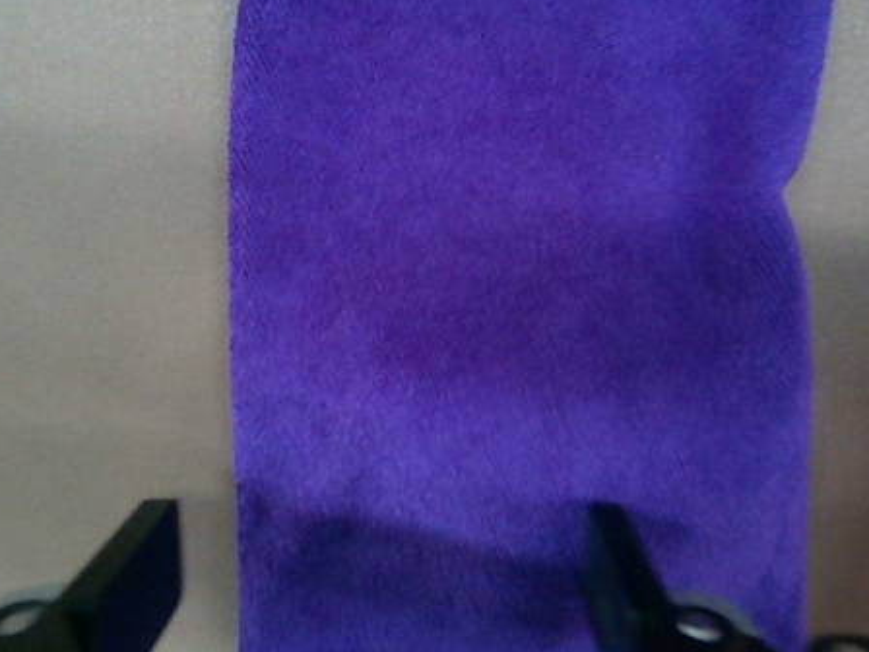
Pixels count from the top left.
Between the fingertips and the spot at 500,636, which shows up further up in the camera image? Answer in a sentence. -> In the camera image, the fingertips appear further up.
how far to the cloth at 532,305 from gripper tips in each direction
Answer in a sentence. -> Along the gripper's own axes, the cloth at 532,305 is offset from the fingertips by 2.9 cm right, 5.0 cm up and 0.9 cm back.
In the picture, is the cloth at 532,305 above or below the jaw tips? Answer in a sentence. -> The cloth at 532,305 appears above the jaw tips in the picture.
